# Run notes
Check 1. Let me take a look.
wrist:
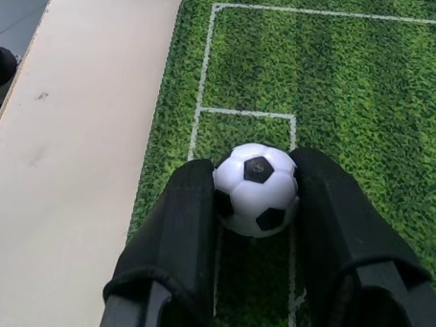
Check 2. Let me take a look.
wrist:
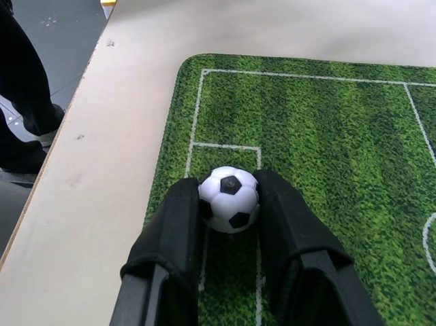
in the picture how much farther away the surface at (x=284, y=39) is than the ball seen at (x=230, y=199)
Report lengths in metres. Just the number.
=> 0.08
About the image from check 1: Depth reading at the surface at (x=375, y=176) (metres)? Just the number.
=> 0.10
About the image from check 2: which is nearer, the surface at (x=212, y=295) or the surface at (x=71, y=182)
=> surface at (x=212, y=295)
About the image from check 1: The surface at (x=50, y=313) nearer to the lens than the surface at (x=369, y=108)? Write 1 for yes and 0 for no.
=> 1
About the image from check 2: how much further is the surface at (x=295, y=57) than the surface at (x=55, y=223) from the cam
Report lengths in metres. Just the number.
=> 0.05
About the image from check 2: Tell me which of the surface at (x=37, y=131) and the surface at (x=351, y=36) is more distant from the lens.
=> surface at (x=37, y=131)
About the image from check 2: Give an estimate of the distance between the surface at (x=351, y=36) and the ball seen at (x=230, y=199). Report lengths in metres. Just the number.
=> 0.14
